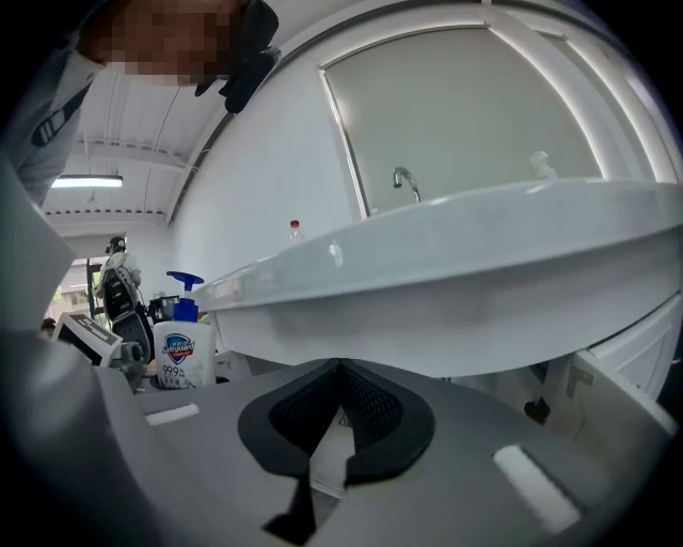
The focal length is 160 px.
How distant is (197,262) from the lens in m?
1.534

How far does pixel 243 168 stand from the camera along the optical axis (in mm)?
979

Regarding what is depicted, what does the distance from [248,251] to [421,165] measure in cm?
112.5

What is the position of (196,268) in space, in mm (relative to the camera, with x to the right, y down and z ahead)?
(-1771, -93, 1575)

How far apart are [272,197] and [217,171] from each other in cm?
109.4

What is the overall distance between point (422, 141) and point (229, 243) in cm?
142.3

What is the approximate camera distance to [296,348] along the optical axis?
18.6 cm

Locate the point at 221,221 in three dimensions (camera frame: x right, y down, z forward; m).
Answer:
(-1.042, -0.472, 1.165)

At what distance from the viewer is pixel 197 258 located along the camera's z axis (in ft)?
5.017

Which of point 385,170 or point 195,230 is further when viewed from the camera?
point 195,230

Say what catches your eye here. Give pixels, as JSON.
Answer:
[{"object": "printed label", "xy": [178, 349]}]

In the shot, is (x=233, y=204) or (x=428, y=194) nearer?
(x=428, y=194)

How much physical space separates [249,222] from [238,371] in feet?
3.169

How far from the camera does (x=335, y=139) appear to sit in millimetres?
653

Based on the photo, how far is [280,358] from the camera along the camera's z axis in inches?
8.02

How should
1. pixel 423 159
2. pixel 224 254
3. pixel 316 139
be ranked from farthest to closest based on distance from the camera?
1. pixel 224 254
2. pixel 316 139
3. pixel 423 159

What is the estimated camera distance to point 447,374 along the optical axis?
112mm

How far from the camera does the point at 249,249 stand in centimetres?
98.2
